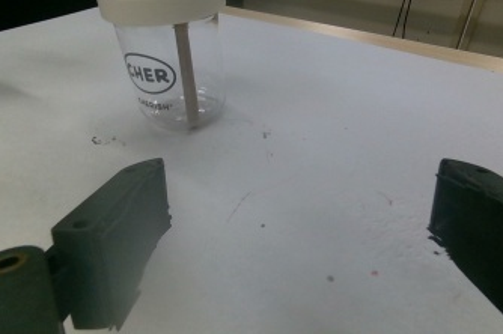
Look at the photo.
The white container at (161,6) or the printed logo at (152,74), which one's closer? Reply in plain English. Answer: Between the printed logo at (152,74) and the white container at (161,6), the one more in the foreground is the white container.
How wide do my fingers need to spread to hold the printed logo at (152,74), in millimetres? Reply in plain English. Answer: The printed logo at (152,74) measures 35 millimetres across.
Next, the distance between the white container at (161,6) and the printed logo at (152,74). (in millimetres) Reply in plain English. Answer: The straight-line distance between the white container at (161,6) and the printed logo at (152,74) is 47 millimetres.
